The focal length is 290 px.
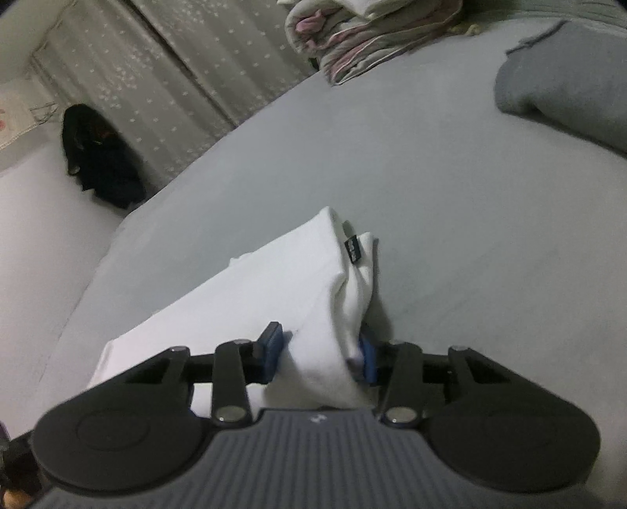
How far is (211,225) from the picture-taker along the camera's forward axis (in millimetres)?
428

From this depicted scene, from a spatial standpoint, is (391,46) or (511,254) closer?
(511,254)

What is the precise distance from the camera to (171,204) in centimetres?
81.2

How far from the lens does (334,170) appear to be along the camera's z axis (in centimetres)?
31.0

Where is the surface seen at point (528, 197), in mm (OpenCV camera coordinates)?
(132, -40, 144)

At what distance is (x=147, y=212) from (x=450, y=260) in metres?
1.290

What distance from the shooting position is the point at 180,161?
217.7 cm

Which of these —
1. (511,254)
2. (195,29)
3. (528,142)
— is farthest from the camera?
(195,29)

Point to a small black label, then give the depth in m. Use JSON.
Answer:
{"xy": [353, 251], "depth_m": 0.171}

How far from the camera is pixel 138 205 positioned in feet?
6.851

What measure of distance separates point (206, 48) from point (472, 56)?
210.9 cm

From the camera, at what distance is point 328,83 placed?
732 millimetres

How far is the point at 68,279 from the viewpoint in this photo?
148.5cm

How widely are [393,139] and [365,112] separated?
0.448 feet

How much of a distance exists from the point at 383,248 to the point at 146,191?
8.459ft

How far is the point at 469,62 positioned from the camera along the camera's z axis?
316mm

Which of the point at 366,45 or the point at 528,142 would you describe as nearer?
the point at 528,142

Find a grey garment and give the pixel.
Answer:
(568, 82)

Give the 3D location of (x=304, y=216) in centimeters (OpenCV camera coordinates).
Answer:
(-1.2, -4.3, 27.9)
